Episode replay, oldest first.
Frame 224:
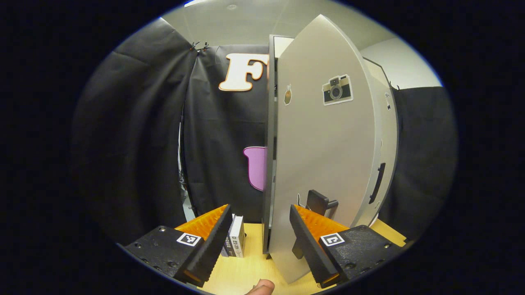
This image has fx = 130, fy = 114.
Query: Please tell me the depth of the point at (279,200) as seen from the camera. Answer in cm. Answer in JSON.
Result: {"estimate_cm": 30.1}
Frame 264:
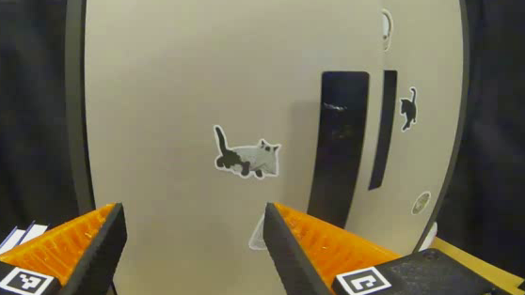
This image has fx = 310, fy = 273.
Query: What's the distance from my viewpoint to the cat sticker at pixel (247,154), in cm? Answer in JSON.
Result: {"estimate_cm": 25.9}
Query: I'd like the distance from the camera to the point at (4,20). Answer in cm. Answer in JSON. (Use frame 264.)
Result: {"estimate_cm": 38.1}
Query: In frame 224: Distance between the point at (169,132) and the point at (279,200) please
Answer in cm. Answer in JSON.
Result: {"estimate_cm": 55.3}
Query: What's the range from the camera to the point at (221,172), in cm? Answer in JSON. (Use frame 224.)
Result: {"estimate_cm": 65.7}
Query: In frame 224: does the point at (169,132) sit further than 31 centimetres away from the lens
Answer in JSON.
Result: {"estimate": true}
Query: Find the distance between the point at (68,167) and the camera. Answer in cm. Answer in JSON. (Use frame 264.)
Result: {"estimate_cm": 56.5}
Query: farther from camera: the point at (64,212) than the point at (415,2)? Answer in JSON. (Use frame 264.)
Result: {"estimate": true}
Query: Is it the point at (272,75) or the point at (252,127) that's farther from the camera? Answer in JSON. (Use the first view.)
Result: {"estimate": "point at (252,127)"}
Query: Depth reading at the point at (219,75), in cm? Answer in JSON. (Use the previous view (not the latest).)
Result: {"estimate_cm": 57.6}
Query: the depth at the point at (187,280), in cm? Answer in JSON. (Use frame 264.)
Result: {"estimate_cm": 31.2}
